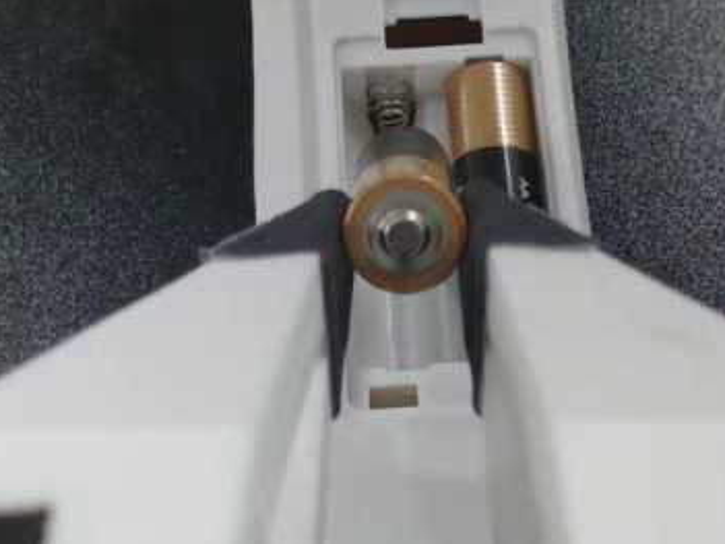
Query: From this vantage point, how far off is the spot at pixel (723, 288)? Tell me briefly.
Result: It's 22.3 centimetres away.
Query: The spring @ (387, 108) — depth? Tell me briefly.
Result: Roughly 21.9 centimetres.
Query: At what distance from the camera does the spot at pixel (174, 147) appear? Tell me briefly.
Result: 23.7 centimetres from the camera.
Query: Please verify whether the lens is less than 40 centimetres from the seated battery @ (494, 133). (yes/no)
Result: Yes.
Query: How far away from the viewer does the spot at pixel (407, 474) sit? Tell me briefly.
Result: Close to 19.0 centimetres.
Query: distance camera the spot at pixel (79, 391)
Tell me briefly.
Result: The spot at pixel (79, 391) sits about 7.5 centimetres away.
Query: How far away does the spot at pixel (418, 61) sit from the point where this was shot? Tell me briefly.
Result: Around 21.5 centimetres.
